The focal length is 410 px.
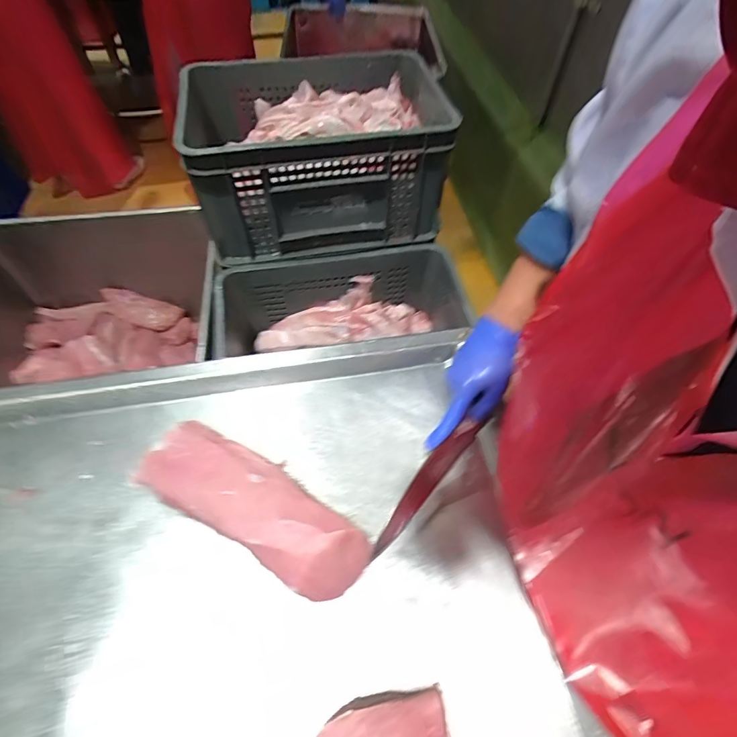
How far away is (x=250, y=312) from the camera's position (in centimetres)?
93.1

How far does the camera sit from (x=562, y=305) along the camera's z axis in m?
0.306

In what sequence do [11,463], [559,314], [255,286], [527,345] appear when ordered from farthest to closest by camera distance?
[255,286]
[11,463]
[527,345]
[559,314]

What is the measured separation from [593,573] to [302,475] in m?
0.355

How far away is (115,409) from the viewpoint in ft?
1.908

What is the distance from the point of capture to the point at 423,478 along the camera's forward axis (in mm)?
511

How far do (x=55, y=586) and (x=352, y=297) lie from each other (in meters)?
0.739

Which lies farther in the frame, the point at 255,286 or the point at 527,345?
the point at 255,286

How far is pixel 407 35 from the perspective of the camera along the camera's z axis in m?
2.168

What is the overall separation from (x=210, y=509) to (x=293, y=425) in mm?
158

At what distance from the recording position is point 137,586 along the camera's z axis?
1.572ft

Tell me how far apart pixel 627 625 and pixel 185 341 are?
1318 mm

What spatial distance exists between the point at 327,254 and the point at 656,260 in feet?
2.434

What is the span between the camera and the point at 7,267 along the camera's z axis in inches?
43.35

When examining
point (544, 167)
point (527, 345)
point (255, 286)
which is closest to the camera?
point (527, 345)

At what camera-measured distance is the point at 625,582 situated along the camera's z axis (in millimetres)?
283

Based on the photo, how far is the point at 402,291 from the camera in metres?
1.022

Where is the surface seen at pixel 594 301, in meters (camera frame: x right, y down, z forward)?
(0.155, -0.046, 0.282)

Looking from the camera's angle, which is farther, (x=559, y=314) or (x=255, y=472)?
(x=255, y=472)

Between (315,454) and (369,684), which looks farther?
(315,454)

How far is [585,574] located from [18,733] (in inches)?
22.30

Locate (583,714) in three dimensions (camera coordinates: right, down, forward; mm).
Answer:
(218, 350, 416)

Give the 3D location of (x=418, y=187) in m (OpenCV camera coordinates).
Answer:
(0.102, -0.370, 0.841)
